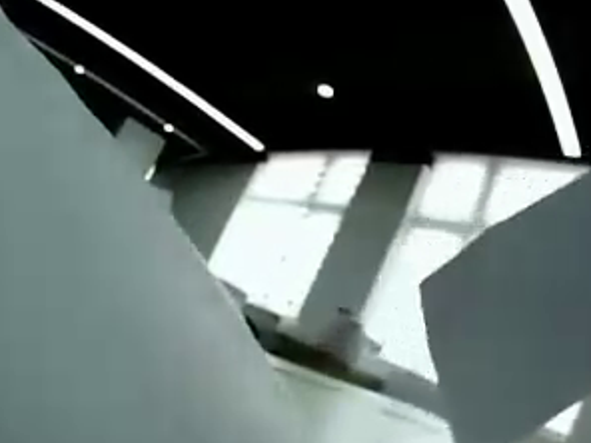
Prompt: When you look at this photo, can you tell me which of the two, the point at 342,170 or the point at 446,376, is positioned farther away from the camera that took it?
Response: the point at 342,170

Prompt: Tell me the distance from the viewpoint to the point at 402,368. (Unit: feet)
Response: 8.8 ft

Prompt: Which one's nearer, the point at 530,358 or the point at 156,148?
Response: the point at 530,358

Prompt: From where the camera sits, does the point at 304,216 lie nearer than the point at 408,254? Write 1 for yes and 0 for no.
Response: 0

